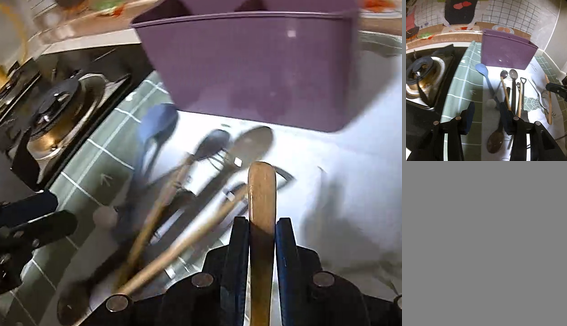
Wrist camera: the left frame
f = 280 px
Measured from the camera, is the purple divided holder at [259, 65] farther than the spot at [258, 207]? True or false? true
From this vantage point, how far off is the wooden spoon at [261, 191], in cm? 11.1 cm.
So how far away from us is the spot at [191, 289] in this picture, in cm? It's 7.7 cm away.
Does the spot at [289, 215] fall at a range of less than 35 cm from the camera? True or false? true
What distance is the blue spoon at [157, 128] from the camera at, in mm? Around 267 mm.
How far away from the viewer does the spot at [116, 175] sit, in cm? The spot at [116, 175] sits about 26.9 cm away.
